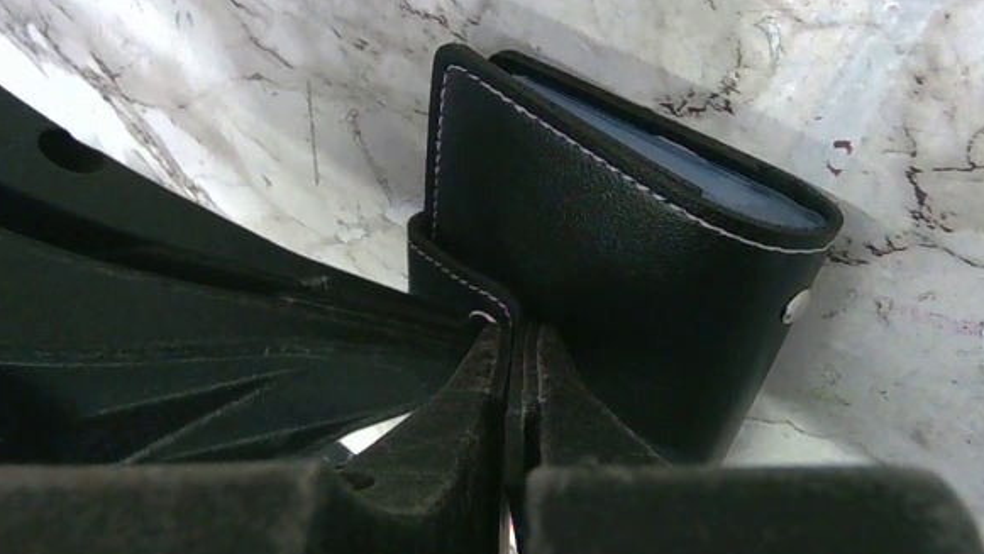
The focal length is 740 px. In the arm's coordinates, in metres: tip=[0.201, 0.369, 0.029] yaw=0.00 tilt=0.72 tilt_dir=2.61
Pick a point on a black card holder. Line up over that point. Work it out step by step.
Black card holder: at (578, 236)
Going straight down, the gripper lands at: (578, 291)
Offset right in the picture ≈ 0.014 m
Offset up in the picture ≈ 0.029 m
Picture right, in the arm's axes = (cos(yaw), sin(yaw)) = (cos(0.00), sin(0.00)) = (1.000, 0.000)
Picture up, in the arm's axes = (-sin(yaw), cos(yaw)) = (0.000, 1.000)
Move = offset right × picture right + offset up × picture up = 0.014 × (1.000, 0.000) + 0.029 × (0.000, 1.000) = (0.014, 0.029) m
Goal = tip + move = (0.201, 0.369) + (0.014, 0.029) = (0.215, 0.398) m
Distance to move = √(0.014² + 0.029²) = 0.032 m
Already lined up (within 0.02 m)? 0.032 ≥ 0.02, so no
